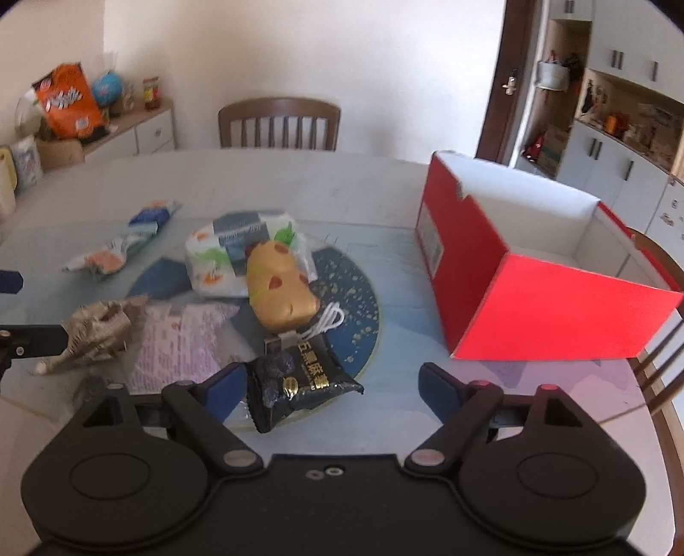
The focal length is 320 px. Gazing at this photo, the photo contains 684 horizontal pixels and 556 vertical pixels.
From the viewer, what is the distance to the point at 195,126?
108.5 centimetres

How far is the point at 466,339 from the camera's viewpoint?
22.8cm

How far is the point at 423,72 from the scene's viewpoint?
0.966 meters

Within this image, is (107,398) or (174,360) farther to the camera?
(174,360)

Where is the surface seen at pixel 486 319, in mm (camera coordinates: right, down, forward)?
(110, 19, 213)

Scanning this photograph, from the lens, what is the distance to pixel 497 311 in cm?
20.6

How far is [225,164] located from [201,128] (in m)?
0.798

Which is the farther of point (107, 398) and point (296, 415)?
point (296, 415)

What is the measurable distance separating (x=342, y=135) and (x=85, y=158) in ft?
3.050

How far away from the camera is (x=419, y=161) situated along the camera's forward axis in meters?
1.224

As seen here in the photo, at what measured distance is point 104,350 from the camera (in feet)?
0.630

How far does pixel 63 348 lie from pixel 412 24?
1314 mm

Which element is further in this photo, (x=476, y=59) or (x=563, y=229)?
(x=476, y=59)

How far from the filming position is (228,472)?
0.167 feet

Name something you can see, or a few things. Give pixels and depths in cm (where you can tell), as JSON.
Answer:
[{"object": "open red box", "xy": [534, 299], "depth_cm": 19.5}, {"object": "black packet", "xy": [294, 380], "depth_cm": 18.9}, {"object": "white tissue pack", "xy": [230, 257], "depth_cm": 27.4}, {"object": "yellow plush toy", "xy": [280, 291], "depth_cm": 22.8}, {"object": "blue round inlay", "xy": [358, 299], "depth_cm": 29.3}, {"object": "orange bag", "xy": [69, 98]}]

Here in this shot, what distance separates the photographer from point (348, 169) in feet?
1.764

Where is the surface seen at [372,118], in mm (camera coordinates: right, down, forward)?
(144, -682, 1108)

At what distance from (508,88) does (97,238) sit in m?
3.208
